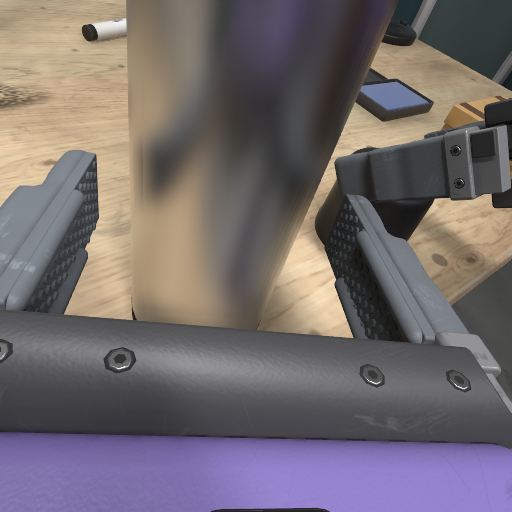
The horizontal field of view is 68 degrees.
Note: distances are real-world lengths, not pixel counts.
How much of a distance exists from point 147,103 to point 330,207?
20.0cm

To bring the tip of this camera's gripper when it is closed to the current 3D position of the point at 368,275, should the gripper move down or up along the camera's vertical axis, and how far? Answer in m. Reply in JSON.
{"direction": "down", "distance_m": 0.027}

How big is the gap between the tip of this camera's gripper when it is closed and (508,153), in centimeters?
12.6

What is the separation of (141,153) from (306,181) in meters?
0.055

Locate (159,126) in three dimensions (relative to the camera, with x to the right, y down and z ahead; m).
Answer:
(-0.028, -0.038, 0.110)

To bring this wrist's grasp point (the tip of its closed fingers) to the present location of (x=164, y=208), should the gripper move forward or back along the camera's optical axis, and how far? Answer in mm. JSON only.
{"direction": "back", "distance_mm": 22}

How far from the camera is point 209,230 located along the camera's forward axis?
13.0cm

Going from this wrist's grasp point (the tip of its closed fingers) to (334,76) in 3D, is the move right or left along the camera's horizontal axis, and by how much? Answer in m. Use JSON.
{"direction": "right", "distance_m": 0.034}

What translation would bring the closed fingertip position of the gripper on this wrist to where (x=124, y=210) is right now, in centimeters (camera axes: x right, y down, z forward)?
(-8.3, -1.3, 12.4)

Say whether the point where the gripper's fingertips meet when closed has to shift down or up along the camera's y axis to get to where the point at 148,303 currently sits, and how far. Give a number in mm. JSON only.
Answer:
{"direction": "down", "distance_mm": 43}

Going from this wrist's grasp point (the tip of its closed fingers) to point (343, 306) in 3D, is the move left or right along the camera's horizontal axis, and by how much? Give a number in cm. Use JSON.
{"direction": "right", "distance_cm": 4.5}

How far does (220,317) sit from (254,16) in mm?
121

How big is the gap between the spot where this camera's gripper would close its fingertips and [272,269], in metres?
0.035

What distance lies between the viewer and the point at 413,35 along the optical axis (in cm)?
75.5

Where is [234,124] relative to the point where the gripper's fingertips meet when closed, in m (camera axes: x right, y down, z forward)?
(0.007, -0.015, -0.051)

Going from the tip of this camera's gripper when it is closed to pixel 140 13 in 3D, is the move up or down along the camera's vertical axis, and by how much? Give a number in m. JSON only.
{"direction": "up", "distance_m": 0.041}

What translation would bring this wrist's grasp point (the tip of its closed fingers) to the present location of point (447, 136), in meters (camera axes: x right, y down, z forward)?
(0.101, -0.034, 0.021)

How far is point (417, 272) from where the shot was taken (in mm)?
116

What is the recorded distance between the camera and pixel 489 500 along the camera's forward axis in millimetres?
53

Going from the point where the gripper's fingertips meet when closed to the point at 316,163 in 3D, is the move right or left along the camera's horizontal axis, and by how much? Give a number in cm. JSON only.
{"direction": "right", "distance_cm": 3.3}
